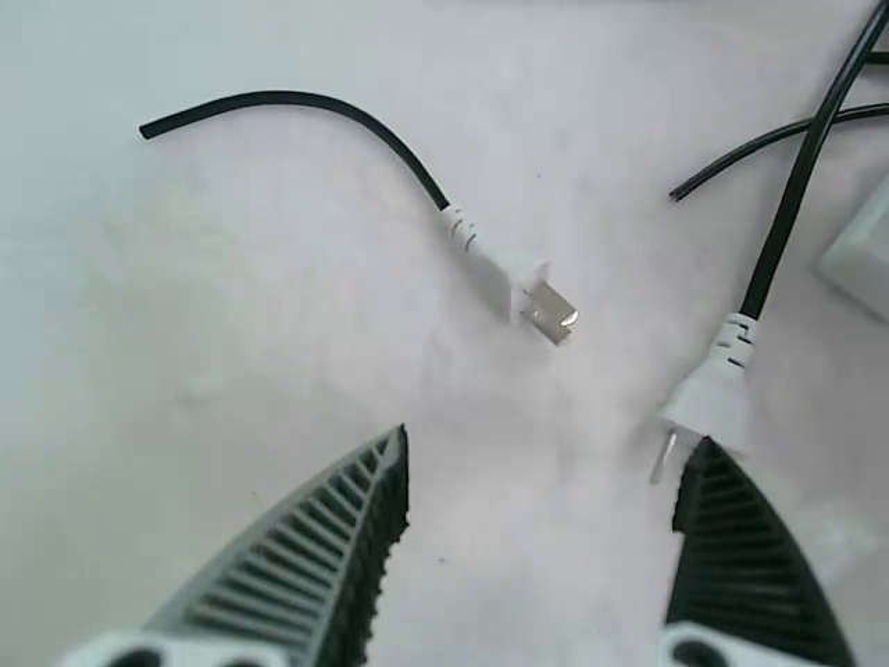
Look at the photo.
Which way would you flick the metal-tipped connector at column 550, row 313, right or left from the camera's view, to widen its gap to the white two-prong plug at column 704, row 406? Left
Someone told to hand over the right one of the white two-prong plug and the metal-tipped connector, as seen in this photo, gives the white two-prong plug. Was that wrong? No
